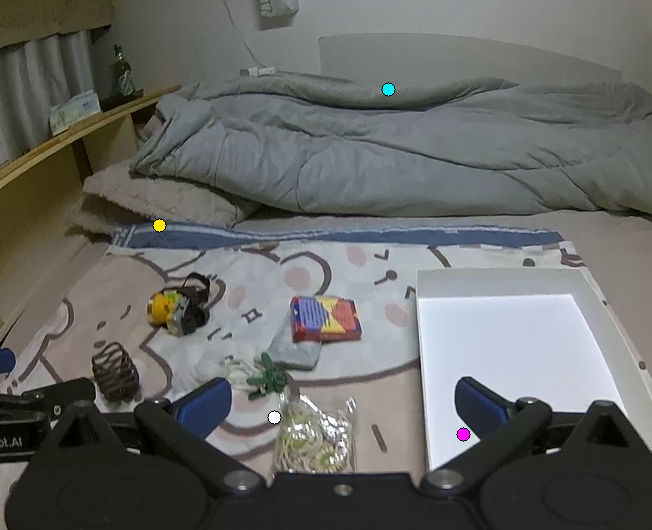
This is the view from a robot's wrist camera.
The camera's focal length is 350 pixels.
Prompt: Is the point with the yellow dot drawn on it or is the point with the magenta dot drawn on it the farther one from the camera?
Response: the point with the yellow dot drawn on it

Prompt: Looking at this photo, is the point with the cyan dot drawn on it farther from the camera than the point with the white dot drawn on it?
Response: yes

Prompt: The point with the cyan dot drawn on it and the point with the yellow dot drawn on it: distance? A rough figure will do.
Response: 73 cm

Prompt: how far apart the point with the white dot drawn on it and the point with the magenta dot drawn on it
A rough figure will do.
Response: 21 cm

